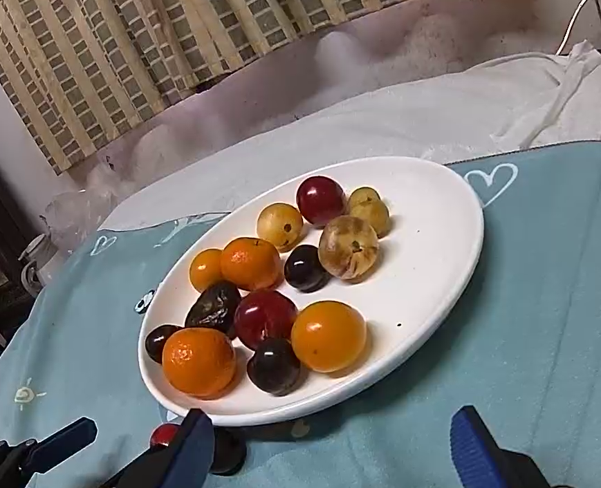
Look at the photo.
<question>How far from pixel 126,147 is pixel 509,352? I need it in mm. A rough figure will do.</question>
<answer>1327 millimetres.</answer>
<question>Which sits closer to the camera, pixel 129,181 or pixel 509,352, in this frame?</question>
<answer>Pixel 509,352.</answer>
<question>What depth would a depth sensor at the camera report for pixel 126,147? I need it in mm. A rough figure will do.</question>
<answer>1271 millimetres.</answer>
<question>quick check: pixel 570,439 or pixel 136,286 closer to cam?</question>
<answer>Pixel 570,439.</answer>
